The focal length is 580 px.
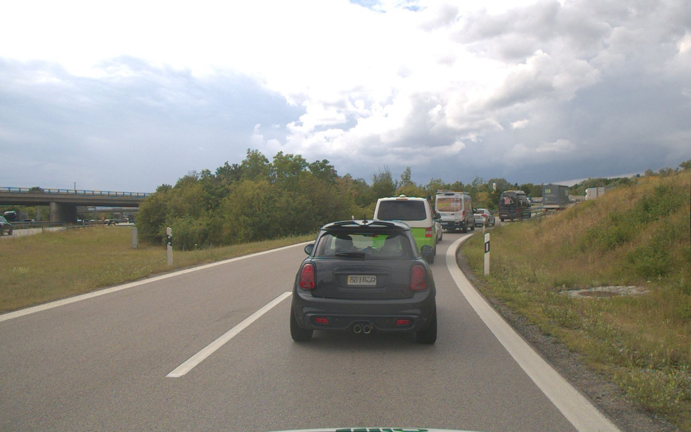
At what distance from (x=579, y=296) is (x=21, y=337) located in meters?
8.97

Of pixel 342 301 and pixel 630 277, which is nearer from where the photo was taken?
pixel 342 301

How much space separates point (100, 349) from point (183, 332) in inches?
44.8

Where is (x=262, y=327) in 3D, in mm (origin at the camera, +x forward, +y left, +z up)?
(7798, 1193, -1471)

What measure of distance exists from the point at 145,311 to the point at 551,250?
15710 millimetres

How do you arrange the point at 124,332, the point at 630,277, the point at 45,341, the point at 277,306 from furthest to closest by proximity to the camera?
1. the point at 630,277
2. the point at 277,306
3. the point at 124,332
4. the point at 45,341

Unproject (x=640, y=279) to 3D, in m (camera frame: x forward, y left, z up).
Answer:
(12.36, -6.16, -1.37)

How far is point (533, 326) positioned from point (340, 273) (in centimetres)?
324

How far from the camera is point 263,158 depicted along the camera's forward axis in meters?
58.9

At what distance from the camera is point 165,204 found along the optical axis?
42887 millimetres

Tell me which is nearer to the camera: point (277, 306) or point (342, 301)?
point (342, 301)

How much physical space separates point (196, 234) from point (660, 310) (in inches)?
1156

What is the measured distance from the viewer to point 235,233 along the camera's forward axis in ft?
124

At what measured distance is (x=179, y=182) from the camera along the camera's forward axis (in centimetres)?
5096

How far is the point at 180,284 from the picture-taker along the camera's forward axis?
484 inches

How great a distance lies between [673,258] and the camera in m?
12.3

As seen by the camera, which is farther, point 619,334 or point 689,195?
point 689,195

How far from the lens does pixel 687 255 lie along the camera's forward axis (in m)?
10.6

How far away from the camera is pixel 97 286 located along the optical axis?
1177 centimetres

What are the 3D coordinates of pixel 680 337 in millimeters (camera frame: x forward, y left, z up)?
(7722, -4382, -1578)

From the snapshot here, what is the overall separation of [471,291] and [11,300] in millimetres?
8419

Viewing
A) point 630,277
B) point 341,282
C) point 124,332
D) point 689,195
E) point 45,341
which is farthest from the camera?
point 689,195

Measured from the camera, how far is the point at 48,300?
9887 millimetres
